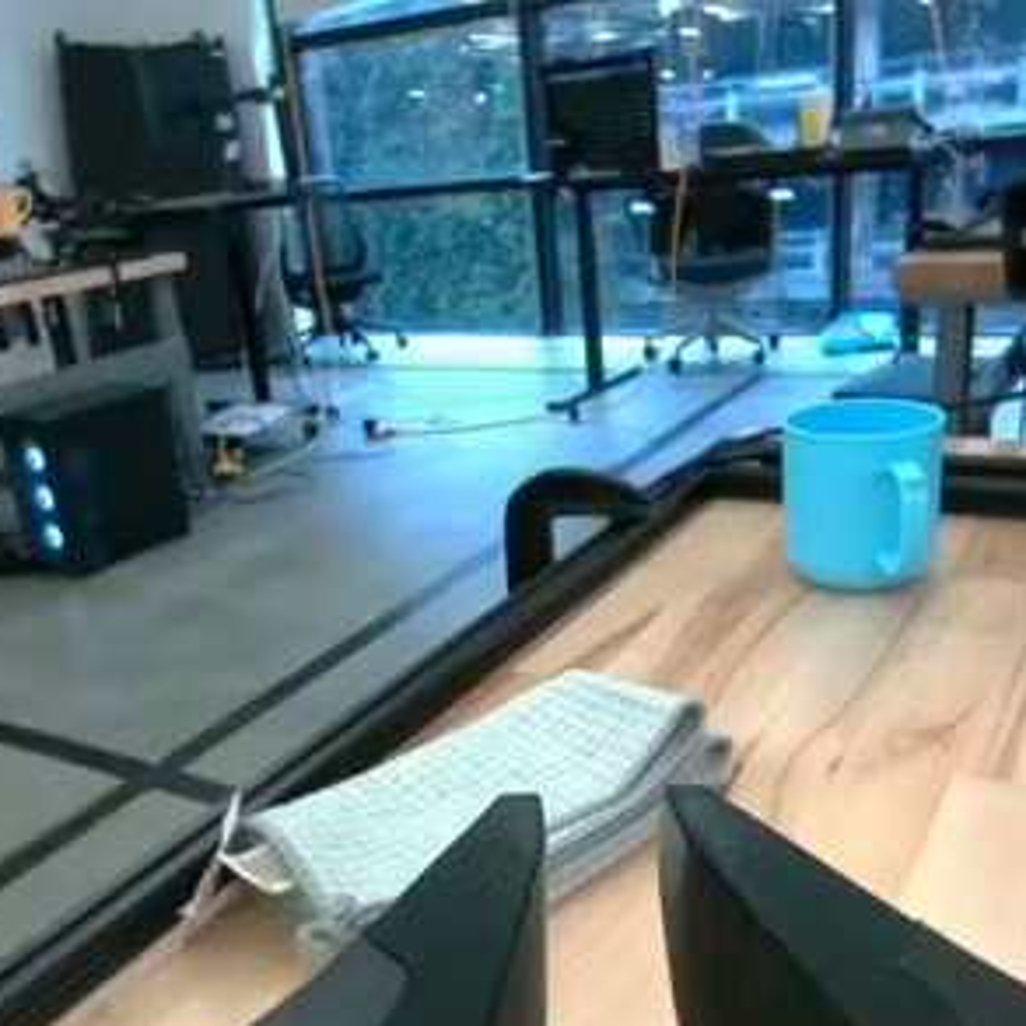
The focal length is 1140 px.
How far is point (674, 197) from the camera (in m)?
4.54
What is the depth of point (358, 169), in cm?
541.4
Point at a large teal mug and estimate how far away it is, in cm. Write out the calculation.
Position in the image: (866, 442)
Edges: (786, 495), (936, 495)
Apparent size = 936 - 786 = 150 px
Physical size ≈ 7.8 cm
Distance = focal length · physical size / apparent size = 1140 · 7.8 / 150 = 59.3 cm
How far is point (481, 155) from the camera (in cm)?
517.1
